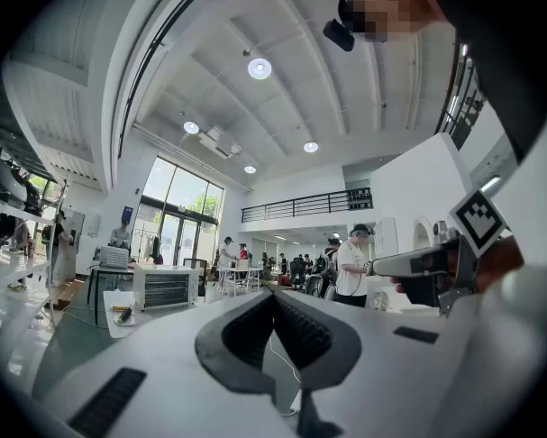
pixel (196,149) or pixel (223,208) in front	pixel (196,149)
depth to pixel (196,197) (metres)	5.67
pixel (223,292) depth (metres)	3.85
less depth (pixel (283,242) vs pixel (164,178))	pixel (164,178)
